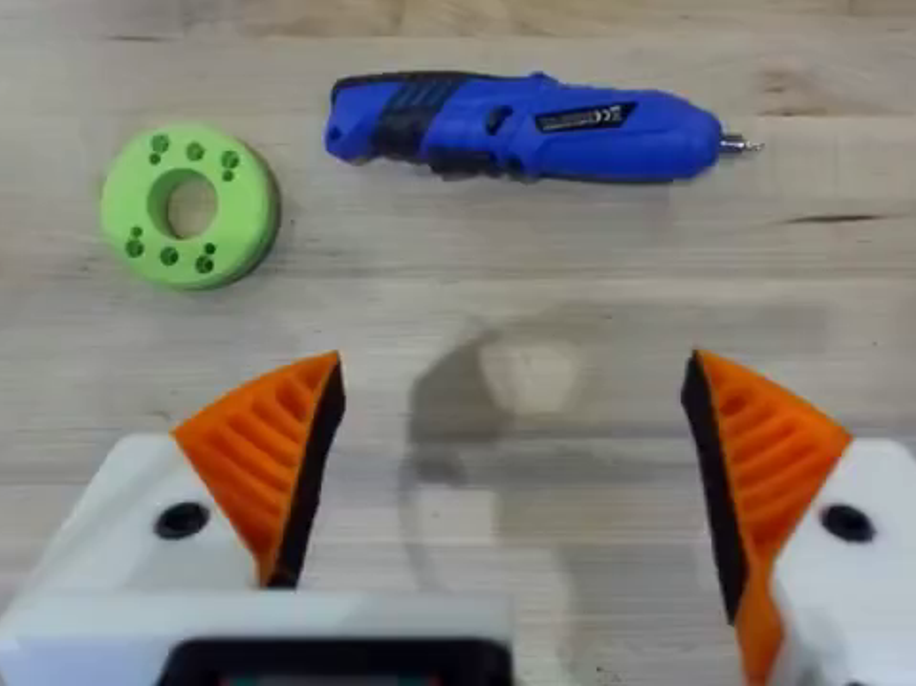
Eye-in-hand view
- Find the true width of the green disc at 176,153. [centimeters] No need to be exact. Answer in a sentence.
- The width across the green disc at 176,153 works out to 9cm.
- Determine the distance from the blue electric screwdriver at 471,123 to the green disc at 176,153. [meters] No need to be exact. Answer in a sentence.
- distance from the blue electric screwdriver at 471,123 to the green disc at 176,153 is roughly 0.16m
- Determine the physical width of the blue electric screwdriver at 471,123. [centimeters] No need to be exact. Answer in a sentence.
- The span of the blue electric screwdriver at 471,123 from edge to edge is 5cm.
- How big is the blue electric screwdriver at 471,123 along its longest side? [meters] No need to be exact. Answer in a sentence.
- The true length of the blue electric screwdriver at 471,123, not its pixel size, is 0.20m.
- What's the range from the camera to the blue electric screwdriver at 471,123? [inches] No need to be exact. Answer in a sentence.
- From where the picture was taken, the blue electric screwdriver at 471,123 is about 14in away.
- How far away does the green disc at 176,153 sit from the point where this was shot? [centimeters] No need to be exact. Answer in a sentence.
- Seen from the camera, the green disc at 176,153 lies at a depth of 37cm.
